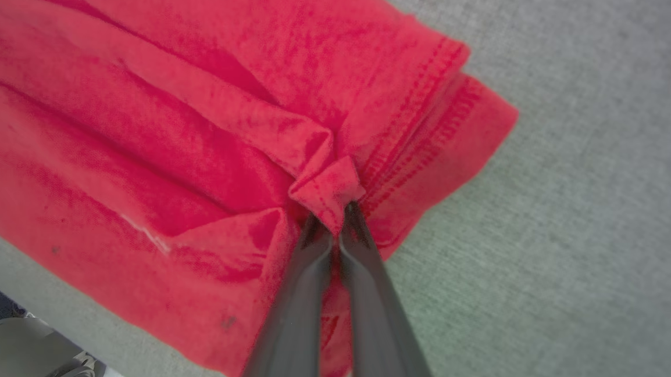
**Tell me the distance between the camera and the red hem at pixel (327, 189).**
roughly 8.6 cm

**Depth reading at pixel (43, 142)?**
roughly 9.9 cm

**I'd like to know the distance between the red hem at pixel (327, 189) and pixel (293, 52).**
roughly 4.5 cm

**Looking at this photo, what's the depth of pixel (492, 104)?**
roughly 8.5 cm

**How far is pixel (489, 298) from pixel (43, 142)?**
roughly 17.4 cm

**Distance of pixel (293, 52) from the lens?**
roughly 9.1 cm

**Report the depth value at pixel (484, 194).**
roughly 9.9 cm

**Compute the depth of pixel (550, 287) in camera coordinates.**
roughly 10.1 cm

